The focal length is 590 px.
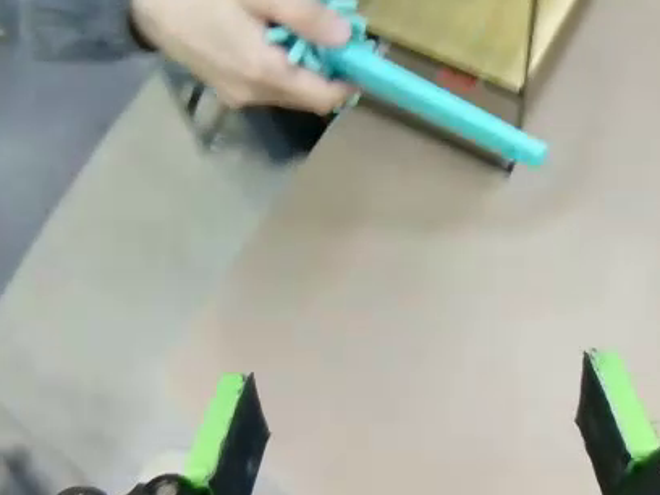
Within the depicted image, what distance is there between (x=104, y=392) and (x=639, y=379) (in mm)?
1499

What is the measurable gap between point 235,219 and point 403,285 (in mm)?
1153

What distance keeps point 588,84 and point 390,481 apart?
476 mm

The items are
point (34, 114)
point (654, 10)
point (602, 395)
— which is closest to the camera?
point (602, 395)

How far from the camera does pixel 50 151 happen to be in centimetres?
192.4

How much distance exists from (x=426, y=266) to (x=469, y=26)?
0.238 m

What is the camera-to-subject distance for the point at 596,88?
601 millimetres

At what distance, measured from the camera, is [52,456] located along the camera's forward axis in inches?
62.65

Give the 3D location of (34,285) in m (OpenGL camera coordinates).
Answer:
(-0.983, -0.140, -1.789)

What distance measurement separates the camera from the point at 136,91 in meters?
1.901

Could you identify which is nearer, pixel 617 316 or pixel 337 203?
pixel 617 316

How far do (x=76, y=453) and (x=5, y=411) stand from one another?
33.0 centimetres

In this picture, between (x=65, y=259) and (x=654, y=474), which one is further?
(x=65, y=259)

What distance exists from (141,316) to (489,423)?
4.374 feet

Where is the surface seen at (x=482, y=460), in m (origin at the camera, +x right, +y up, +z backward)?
(0.140, -0.202, -0.515)

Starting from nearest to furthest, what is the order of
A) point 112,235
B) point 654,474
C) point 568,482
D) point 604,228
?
point 654,474
point 568,482
point 604,228
point 112,235

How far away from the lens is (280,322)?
1.961ft

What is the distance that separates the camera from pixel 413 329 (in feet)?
1.858

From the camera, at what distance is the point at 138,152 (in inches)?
72.19

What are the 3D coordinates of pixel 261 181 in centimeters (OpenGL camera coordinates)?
(-20.0, 18.8, -169.1)

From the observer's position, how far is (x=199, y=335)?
2.012 feet

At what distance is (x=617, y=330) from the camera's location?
1.703 ft

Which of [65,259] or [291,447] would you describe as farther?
[65,259]
